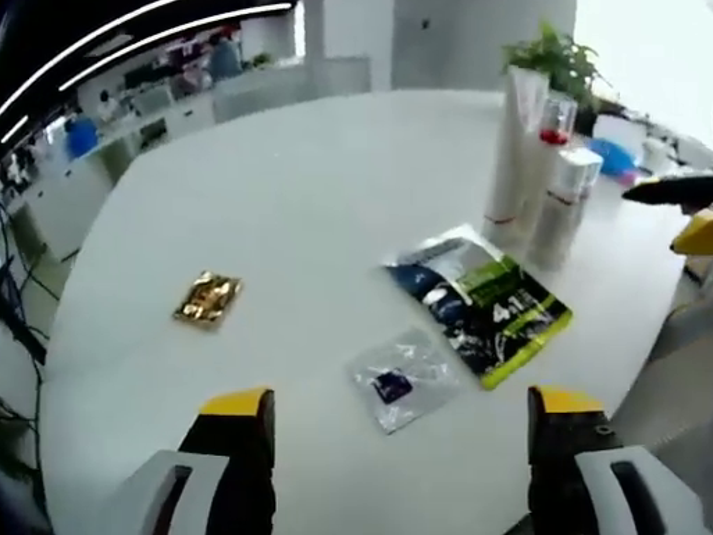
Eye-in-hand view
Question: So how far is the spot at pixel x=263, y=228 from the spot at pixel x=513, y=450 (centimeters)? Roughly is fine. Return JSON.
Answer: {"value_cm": 34}

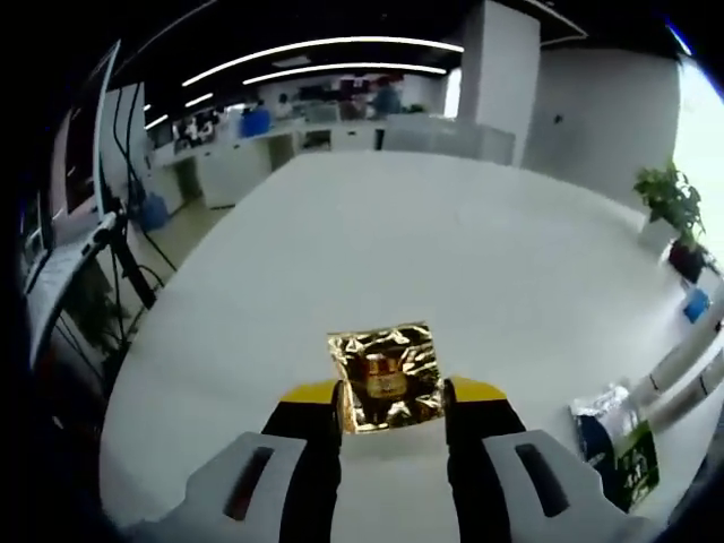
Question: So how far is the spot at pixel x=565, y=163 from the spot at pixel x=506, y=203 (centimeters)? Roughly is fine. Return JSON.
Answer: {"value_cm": 260}

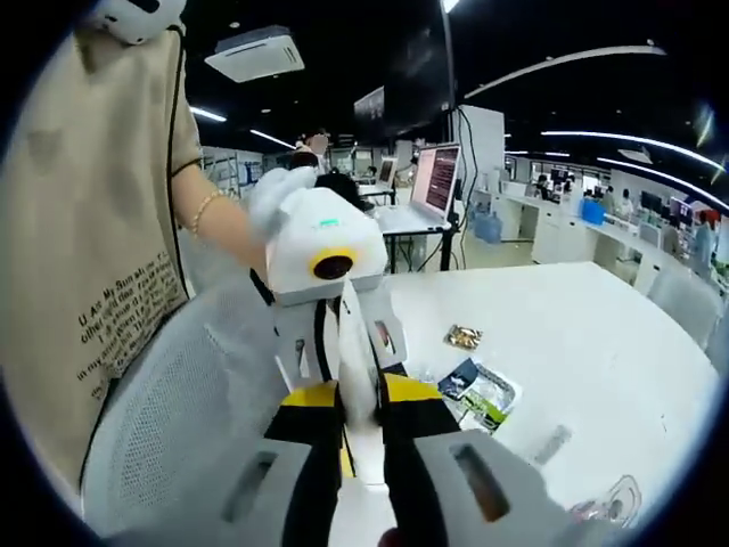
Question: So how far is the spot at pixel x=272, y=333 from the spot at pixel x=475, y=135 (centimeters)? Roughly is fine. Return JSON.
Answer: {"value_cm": 453}

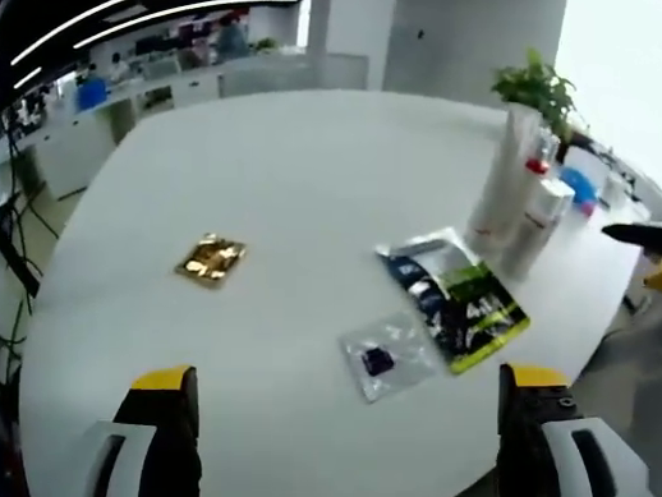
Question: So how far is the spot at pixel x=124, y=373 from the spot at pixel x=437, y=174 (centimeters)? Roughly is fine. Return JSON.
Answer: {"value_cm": 53}

